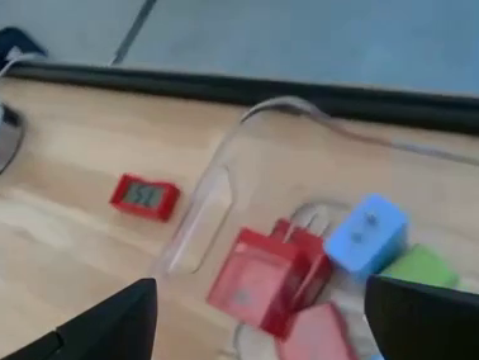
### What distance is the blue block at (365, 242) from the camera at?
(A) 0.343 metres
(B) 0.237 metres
B

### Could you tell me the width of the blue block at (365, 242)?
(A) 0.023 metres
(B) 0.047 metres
B

